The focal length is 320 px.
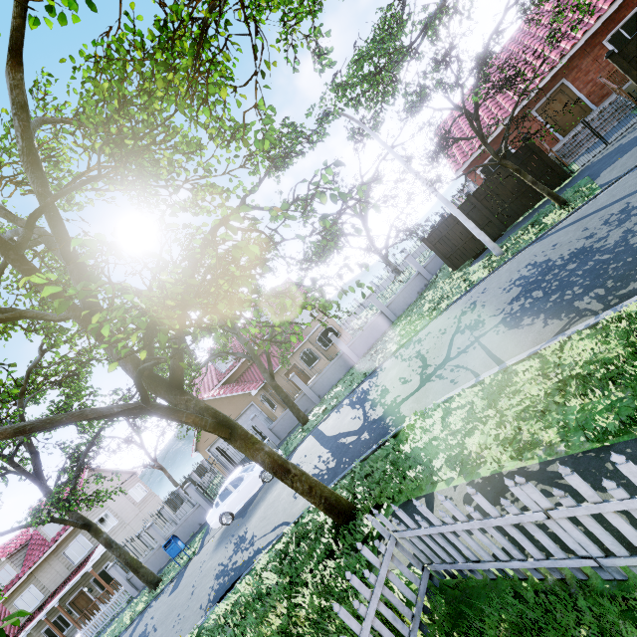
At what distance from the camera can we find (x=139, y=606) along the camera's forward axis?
16.6 metres

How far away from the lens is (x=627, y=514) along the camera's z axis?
303 centimetres

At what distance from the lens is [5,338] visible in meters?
7.71

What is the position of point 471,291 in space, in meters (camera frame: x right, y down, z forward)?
(6.26, -1.12, 13.05)

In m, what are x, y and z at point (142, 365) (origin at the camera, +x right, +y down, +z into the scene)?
(-2.79, 0.75, 5.06)

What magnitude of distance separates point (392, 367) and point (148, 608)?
655 inches

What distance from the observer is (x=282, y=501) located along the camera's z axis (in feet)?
38.6

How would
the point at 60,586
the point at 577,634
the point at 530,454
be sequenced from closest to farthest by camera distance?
the point at 577,634
the point at 530,454
the point at 60,586

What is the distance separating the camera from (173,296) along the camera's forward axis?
13.8 feet

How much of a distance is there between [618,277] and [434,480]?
521cm

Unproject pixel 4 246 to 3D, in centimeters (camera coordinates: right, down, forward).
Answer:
(-540, -124, 548)

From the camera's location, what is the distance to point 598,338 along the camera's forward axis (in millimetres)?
5098

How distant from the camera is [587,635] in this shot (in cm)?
261

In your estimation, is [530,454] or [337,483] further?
[337,483]

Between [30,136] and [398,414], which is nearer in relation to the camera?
[30,136]

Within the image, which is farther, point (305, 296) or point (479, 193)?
point (479, 193)

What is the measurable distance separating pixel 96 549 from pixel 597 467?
105ft

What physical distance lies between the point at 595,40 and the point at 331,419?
21.6m

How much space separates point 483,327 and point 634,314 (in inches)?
166

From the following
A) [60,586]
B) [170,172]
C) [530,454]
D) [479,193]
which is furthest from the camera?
[60,586]

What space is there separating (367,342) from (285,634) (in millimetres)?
16442

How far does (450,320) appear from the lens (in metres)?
12.2

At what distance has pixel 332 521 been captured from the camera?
24.2 ft
